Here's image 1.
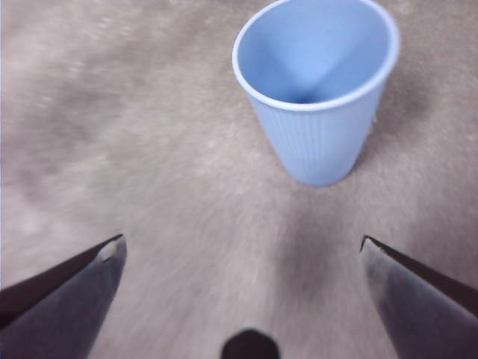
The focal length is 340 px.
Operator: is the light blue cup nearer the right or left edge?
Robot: right
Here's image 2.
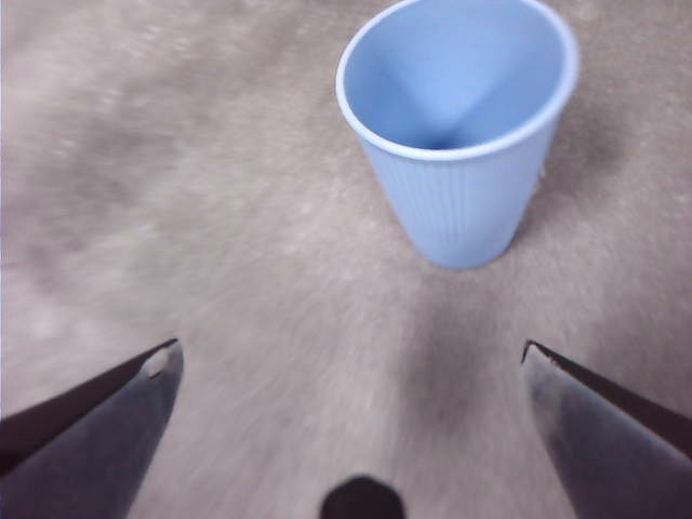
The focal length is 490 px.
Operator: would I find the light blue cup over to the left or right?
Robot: right
